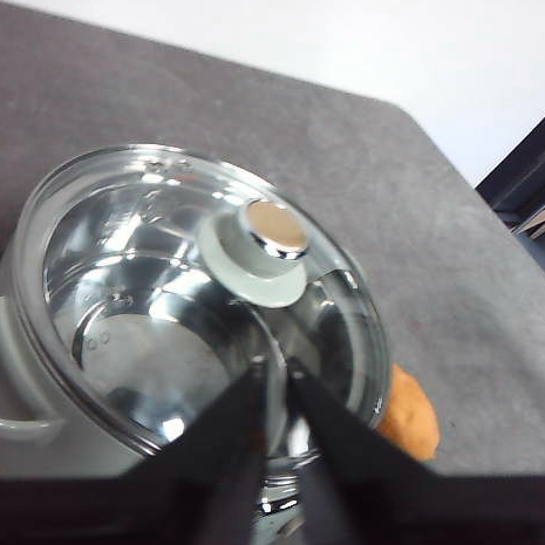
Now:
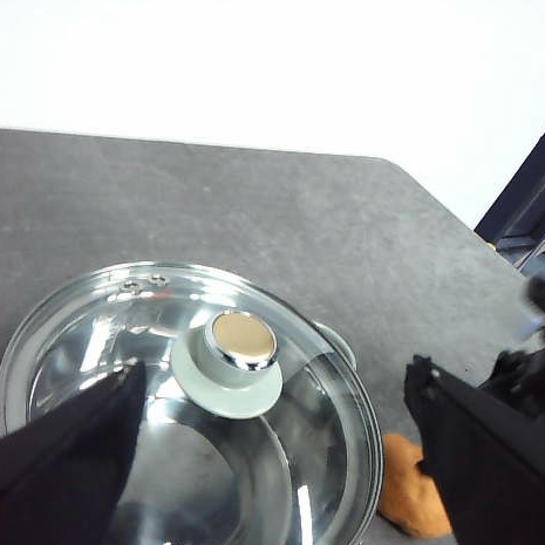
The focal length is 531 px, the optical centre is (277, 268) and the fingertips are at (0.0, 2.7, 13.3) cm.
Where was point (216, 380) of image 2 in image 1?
[243, 265]
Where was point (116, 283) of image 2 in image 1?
[141, 162]
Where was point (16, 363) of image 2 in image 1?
[36, 219]
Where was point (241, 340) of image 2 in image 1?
[274, 228]
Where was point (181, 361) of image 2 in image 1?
[208, 243]
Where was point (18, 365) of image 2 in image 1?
[39, 216]
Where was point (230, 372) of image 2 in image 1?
[259, 256]
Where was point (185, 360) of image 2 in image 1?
[213, 243]
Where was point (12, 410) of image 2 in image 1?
[30, 263]
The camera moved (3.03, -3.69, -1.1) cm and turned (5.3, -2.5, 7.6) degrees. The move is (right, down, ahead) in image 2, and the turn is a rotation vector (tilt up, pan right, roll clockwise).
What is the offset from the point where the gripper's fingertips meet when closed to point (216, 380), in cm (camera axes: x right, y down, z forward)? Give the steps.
Match in image 1: (243, 265)
Lens distortion: small
Corrected for the turn = (243, 265) rotated by (-5.3, 2.5, -7.6) degrees = (269, 317)
Disparity in y = 317 - 380 = -63 px
Pixels from centre = 317 - 268 = 49 px
Depth = (focal length * move down - pixels from centre * move ahead) / disparity = (531 * (-3.69) - 49 * (-1.1)) / (-63) = (-1959.39 - (-53.9)) / (-63) = -1905.49 / (-63) = 30.2 cm
Right of the camera = (x - centre x) * depth / focal length = (216 - 277) * 30.2 / 531 = -3.5 cm
Down from the camera = (y - centre y) * depth / focal length = (380 - 268) * 30.2 / 531 = 6.4 cm
Offset = (right, down, depth) - fingertips = (-3.5, 6.4, 30.2) - (0.0, 2.7, 13.3) = (-3.5, 3.7, 16.9) cm
Would closing now pinch that exact spot? no
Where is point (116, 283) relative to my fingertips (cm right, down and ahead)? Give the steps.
Match in image 1: (141, 162)
Lens distortion: small
Corrected for the turn = (141, 162) rotated by (-5.3, 2.5, -7.6) degrees = (158, 230)
Disparity in y = 230 - 283 = -53 px
Pixels from centre = 230 - 268 = -38 px
Depth = (focal length * move down - pixels from centre * move ahead) / disparity = (531 * (-3.69) - (-38) * (-1.1)) / (-53) = (-1959.39 - 41.8) / (-53) = -2001.19 / (-53) = 37.8 cm
Right of the camera = (x - centre x) * depth / focal length = (116 - 277) * 37.8 / 531 = -11.5 cm
Down from the camera = (y - centre y) * depth / focal length = (283 - 268) * 37.8 / 531 = 1.1 cm
Offset = (right, down, depth) - fingertips = (-11.5, 1.1, 37.8) - (0.0, 2.7, 13.3) = (-11.5, -1.6, 24.5) cm
Would closing now pinch that exact spot? no
